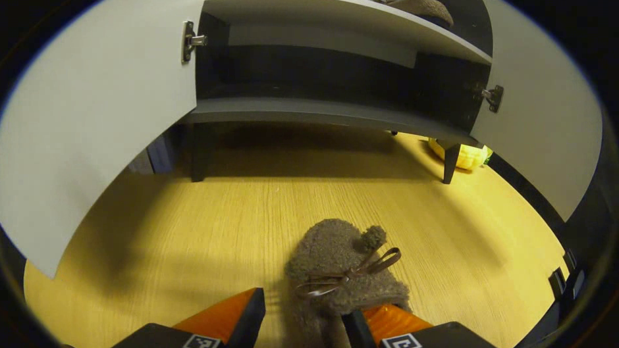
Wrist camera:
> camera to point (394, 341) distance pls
Roughly 2.3 inches.
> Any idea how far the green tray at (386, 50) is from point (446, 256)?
Not in frame.
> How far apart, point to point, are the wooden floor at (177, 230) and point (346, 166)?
Roughly 11.6 inches.
